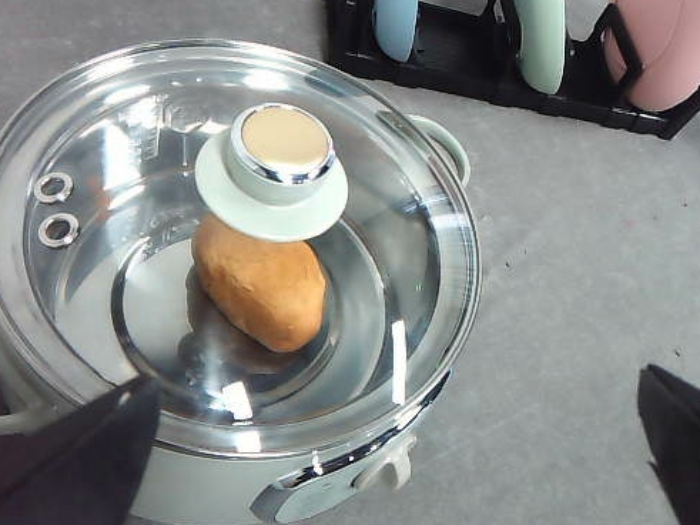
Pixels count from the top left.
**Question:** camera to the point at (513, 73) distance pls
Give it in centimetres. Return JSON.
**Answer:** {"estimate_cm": 65.2}

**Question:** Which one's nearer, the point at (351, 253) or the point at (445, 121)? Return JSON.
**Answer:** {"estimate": "point at (351, 253)"}

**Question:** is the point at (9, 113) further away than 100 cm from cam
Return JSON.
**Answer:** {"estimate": false}

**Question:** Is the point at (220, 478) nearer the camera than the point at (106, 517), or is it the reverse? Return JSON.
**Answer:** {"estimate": "point at (106, 517)"}

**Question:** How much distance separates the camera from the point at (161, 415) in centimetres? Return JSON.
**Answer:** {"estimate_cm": 11.8}

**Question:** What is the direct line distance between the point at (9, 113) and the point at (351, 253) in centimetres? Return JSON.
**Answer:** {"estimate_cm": 27.2}

